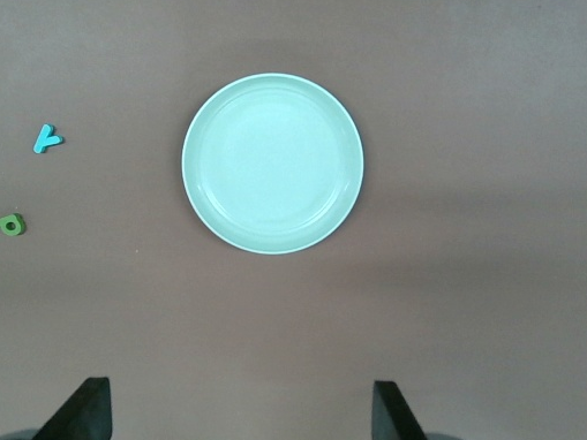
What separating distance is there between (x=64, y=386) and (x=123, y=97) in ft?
1.269

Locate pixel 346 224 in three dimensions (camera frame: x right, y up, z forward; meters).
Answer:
(0.062, -0.005, 0.533)

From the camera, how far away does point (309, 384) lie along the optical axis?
0.589 metres

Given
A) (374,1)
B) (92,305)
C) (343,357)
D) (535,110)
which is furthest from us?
(343,357)

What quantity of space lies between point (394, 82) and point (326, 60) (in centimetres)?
7.8

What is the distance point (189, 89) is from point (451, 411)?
53.7 cm

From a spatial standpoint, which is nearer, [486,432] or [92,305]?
[92,305]

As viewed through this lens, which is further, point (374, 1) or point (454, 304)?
point (454, 304)

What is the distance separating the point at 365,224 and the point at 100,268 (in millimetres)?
324

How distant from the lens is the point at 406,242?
21.38 inches

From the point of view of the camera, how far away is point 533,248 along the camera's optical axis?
1.815ft

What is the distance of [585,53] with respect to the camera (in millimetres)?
497

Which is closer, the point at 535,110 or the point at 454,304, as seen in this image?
the point at 535,110

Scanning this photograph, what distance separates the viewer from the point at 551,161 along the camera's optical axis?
526 mm

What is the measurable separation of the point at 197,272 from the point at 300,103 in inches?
9.21

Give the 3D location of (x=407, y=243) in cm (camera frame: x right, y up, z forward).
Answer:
(13.7, -2.9, 54.4)

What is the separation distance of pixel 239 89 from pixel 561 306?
18.93 inches

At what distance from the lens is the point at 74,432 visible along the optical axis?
0.118 meters

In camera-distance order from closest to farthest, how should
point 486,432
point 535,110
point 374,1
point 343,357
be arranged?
point 374,1, point 535,110, point 343,357, point 486,432

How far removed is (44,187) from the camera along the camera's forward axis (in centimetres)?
50.4

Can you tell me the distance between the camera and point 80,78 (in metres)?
0.476

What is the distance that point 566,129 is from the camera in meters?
0.518

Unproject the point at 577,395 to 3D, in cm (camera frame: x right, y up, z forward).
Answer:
(38.5, -23.9, 61.3)
